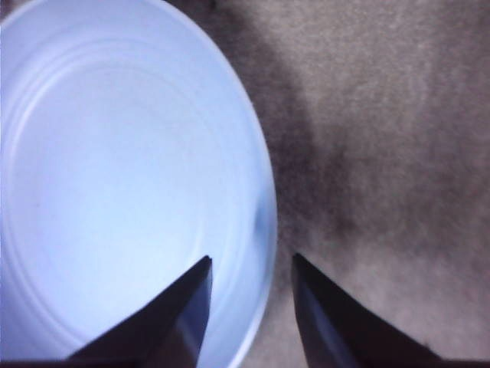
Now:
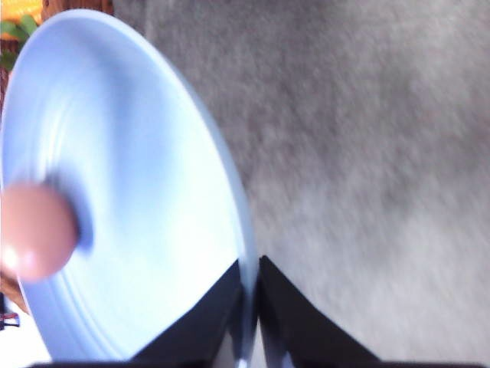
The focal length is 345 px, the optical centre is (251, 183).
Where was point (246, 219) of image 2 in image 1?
moved
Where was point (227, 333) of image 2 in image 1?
on the gripper
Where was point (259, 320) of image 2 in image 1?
on the gripper
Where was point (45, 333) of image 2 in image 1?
out of view
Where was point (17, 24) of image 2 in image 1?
out of view
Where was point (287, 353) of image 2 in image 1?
on the gripper
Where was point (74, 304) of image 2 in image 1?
out of view
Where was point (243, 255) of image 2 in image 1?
moved
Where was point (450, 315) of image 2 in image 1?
out of view
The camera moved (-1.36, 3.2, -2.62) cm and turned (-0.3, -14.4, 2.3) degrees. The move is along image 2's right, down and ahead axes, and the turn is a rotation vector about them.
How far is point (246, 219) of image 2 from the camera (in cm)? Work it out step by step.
Match in image 1: it moved, so can't triangulate
Estimated depth: about 9.9 cm
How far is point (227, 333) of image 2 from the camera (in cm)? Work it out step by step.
Match in image 1: it moves with the camera, so can't triangulate
Estimated depth: about 7.5 cm
